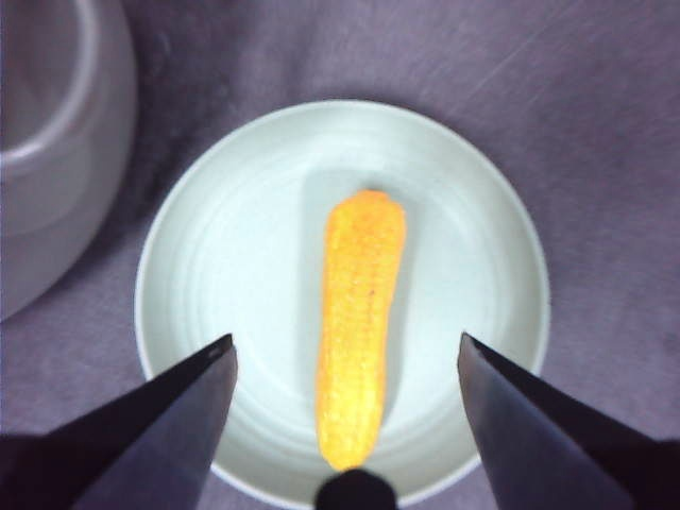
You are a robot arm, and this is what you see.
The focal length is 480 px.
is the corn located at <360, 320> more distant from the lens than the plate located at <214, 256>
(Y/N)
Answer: N
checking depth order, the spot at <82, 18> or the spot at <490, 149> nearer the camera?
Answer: the spot at <82, 18>
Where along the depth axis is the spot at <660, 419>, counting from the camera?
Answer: about 25.9cm
